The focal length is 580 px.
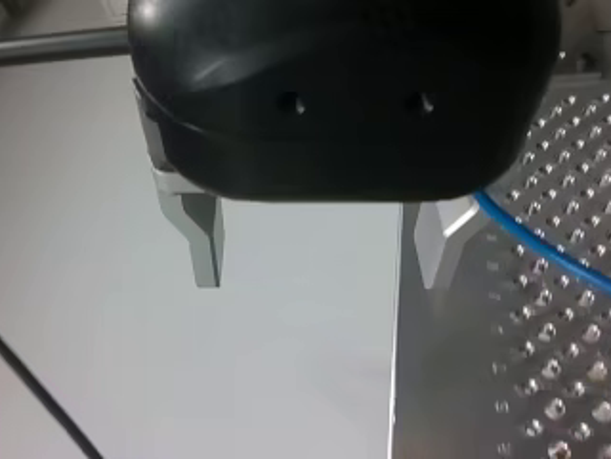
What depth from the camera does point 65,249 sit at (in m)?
1.303

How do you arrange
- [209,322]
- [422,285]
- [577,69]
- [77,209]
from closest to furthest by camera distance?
[422,285], [577,69], [209,322], [77,209]

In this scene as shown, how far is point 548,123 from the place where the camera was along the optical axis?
1.250 ft

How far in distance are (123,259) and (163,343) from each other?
31.6 cm

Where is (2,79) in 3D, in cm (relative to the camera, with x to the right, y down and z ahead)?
(-96.6, -47.9, 183.4)

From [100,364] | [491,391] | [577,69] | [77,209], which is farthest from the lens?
[77,209]

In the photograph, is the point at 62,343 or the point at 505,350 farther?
the point at 62,343

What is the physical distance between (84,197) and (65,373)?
1.557ft

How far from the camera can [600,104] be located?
1.257 feet

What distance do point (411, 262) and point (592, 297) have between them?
9.3cm

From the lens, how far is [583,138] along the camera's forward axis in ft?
1.207

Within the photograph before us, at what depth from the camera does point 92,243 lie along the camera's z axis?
4.253ft

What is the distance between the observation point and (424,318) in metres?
0.312

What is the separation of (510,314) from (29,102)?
1.744 meters

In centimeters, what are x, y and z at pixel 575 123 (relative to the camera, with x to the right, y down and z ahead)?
(17.1, -6.7, 38.0)

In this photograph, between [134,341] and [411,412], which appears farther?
[134,341]

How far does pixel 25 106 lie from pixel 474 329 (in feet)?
5.686

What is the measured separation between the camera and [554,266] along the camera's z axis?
1.038ft

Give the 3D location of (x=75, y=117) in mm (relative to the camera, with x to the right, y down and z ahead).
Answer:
(-647, -314, 1621)

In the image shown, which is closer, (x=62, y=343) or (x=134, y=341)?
(x=134, y=341)

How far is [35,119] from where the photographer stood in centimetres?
165.3

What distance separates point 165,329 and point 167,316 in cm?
2.7

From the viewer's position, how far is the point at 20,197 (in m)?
1.448
